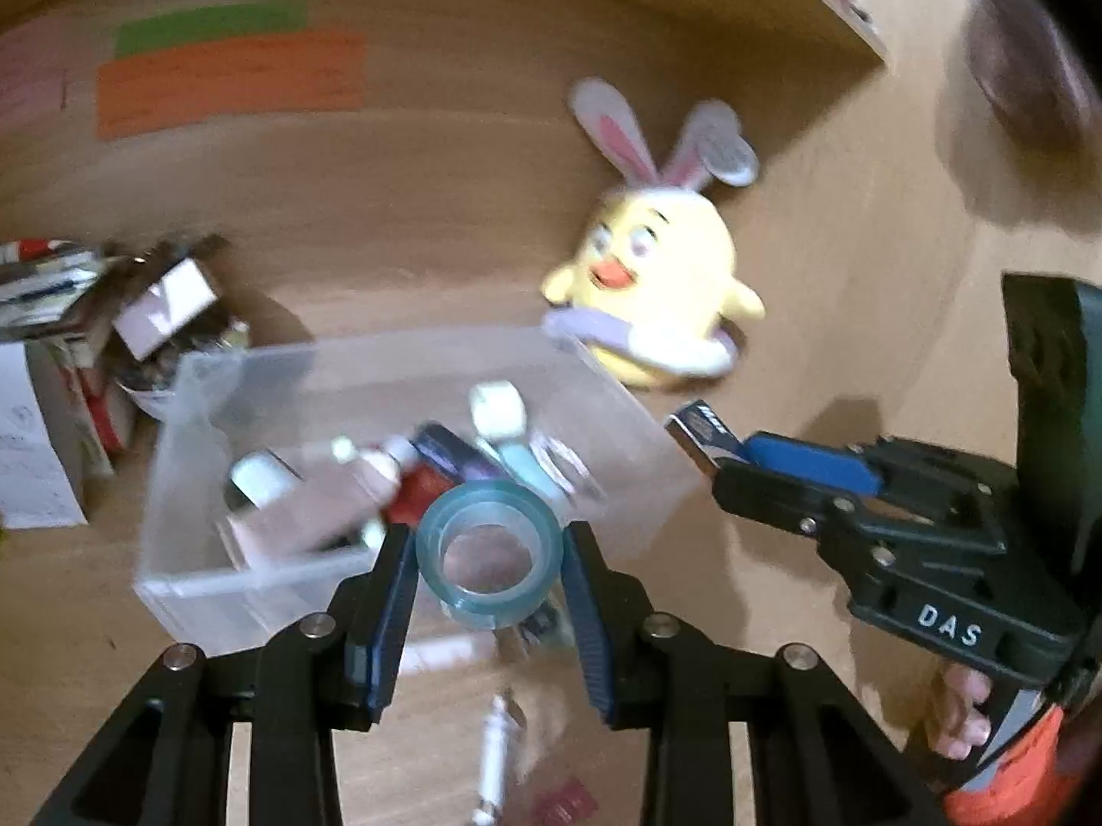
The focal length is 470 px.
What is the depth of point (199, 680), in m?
0.060
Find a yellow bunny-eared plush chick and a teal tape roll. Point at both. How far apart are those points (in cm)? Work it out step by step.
Yellow bunny-eared plush chick: at (655, 258), depth: about 33.8 cm
Teal tape roll: at (505, 504), depth: about 12.6 cm
Offset in the image plane: about 19.2 cm
Depth offset = 33.8 - 12.6 = 21.2 cm
Distance = sqrt(offset in the image plane^2 + depth offset^2) = sqrt(19.2^2 + 21.2^2) = 28.6 cm
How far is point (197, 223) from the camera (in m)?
0.289
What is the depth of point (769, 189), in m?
0.331
